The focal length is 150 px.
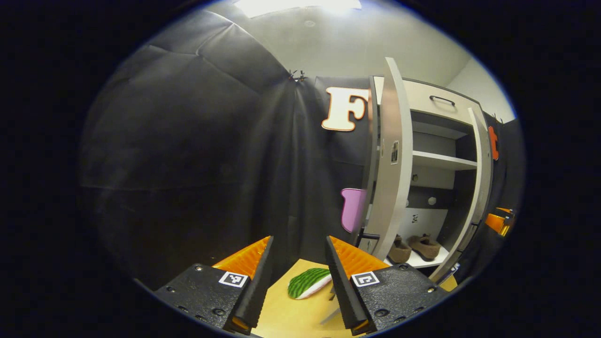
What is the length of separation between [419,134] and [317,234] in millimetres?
783

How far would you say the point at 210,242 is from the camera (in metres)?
0.35

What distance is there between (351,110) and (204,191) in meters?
0.79

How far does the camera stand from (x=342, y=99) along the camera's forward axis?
735mm

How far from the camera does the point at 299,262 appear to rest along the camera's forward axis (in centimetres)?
81.3

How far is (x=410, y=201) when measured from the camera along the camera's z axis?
1.690ft

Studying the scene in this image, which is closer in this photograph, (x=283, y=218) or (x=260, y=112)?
(x=260, y=112)

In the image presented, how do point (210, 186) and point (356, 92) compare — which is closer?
point (210, 186)

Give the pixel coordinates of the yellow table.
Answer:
(291,319)

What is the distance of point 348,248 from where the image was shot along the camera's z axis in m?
0.11

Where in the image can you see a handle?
(442, 99)

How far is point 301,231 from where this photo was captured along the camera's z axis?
32.21 inches

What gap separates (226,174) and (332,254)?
0.42 meters

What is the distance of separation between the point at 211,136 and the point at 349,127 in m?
0.65

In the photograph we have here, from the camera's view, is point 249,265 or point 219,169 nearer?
point 249,265

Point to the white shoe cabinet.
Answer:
[436,162]

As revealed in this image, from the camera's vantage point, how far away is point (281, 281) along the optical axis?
633 mm

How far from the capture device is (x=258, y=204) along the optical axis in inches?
23.50

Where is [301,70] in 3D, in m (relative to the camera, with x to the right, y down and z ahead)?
(0.007, -0.800, 0.828)

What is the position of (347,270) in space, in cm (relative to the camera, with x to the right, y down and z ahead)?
(3.1, 7.5, 7.6)
